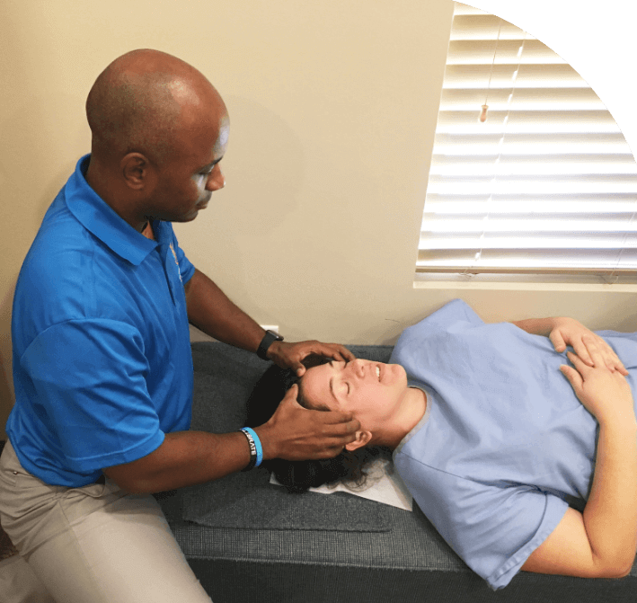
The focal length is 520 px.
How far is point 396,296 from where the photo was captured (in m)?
1.93

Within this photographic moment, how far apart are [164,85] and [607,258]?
1.68 metres

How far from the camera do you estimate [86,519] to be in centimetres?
131

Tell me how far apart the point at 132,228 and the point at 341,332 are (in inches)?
41.1

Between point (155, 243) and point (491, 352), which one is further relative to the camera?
point (491, 352)

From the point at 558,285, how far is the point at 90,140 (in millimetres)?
1680

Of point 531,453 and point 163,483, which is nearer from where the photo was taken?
point 163,483

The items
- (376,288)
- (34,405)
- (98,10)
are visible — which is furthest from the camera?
(376,288)

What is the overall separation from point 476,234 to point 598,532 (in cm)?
101

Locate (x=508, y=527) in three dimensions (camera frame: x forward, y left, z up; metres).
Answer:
(1.33, -0.49, -0.58)

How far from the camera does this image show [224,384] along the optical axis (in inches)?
74.7

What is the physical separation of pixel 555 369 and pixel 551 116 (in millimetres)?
792

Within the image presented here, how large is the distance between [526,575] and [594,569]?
168 millimetres

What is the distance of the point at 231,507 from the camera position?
1513 millimetres

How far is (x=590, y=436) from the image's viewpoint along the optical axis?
1.46 m

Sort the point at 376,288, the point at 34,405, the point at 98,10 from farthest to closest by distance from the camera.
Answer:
the point at 376,288, the point at 98,10, the point at 34,405

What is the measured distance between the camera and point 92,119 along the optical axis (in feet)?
3.34

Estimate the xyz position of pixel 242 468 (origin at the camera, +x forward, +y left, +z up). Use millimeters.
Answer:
(1314, 192, -419)

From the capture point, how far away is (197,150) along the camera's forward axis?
1021mm

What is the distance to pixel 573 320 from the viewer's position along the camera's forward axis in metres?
1.74

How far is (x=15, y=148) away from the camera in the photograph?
5.33 feet

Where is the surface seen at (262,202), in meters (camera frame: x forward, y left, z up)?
(1.72, 0.18, 0.32)
